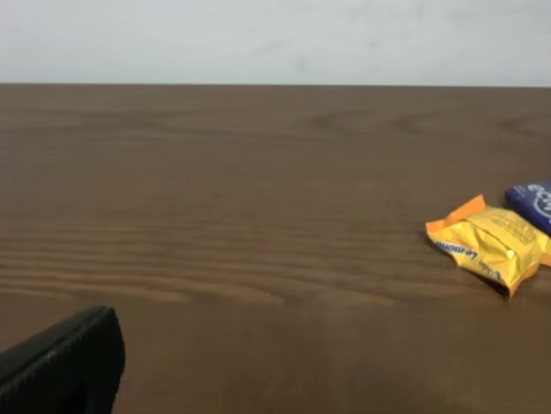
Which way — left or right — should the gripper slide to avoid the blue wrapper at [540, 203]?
Left.
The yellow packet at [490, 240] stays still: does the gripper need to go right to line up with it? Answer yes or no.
Yes.
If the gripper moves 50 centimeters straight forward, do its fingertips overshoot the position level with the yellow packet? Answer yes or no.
Yes.
